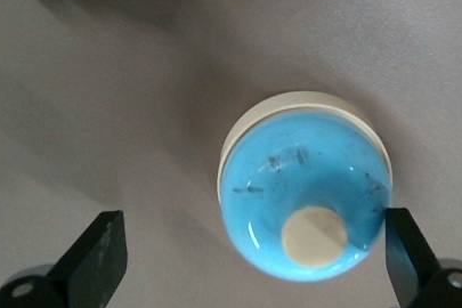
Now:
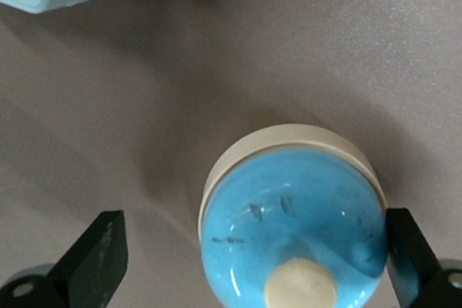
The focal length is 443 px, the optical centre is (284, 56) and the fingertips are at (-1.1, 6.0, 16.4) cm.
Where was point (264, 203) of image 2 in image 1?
[282, 156]
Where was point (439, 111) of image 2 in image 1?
[432, 103]
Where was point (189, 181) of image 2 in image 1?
[205, 148]
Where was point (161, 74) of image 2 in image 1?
[180, 44]
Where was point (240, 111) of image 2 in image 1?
[252, 83]
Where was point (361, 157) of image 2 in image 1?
[368, 123]
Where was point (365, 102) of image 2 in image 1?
[362, 88]
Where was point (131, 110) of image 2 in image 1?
[151, 77]
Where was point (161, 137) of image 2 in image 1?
[180, 103]
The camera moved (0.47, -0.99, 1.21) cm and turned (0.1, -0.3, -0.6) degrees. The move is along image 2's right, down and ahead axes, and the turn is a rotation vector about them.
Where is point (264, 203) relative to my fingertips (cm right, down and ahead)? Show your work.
Same point in image 1: (282, 156)
Lens distortion: small
With the camera's turn undone = (282, 156) rotated by (-0.1, 0.3, 0.6) degrees = (283, 157)
Shift in y = 157 - 203 = -46 px
Pixels from centre = 157 - 56 = 101 px
Depth = (focal length * move down - pixels from centre * move ahead) / shift = (443 * (-0.99) - 101 * 1.21) / (-46) = (-438.57 - 122.21) / (-46) = -560.78 / (-46) = 12.2 cm
Right of the camera = (x - centre x) * depth / focal length = (264 - 284) * 12.2 / 443 = -0.6 cm
Down from the camera = (y - centre y) * depth / focal length = (203 - 56) * 12.2 / 443 = 4.0 cm
From the fingertips = (right, down, depth) - fingertips = (-0.6, 4.0, 12.2) - (-1.1, 6.0, 16.4) = (0.5, -2.0, -4.2) cm
Would the fingertips close on that exact spot? no
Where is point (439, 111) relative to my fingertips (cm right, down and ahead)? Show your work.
Same point in image 1: (432, 103)
Lens distortion: small
With the camera's turn undone = (432, 103) rotated by (-0.1, 0.3, 0.6) degrees = (434, 105)
Shift in y = 105 - 111 = -6 px, too small to triangulate
Estimated depth ≈ 15.0 cm
Right of the camera = (x - centre x) * depth / focal length = (439 - 284) * 15.0 / 443 = 5.2 cm
Down from the camera = (y - centre y) * depth / focal length = (111 - 56) * 15.0 / 443 = 1.9 cm
From the fingertips = (right, down, depth) - fingertips = (5.2, 1.9, 15.0) - (-1.1, 6.0, 16.4) = (6.3, -4.1, -1.4) cm
Would the fingertips close on that exact spot? no
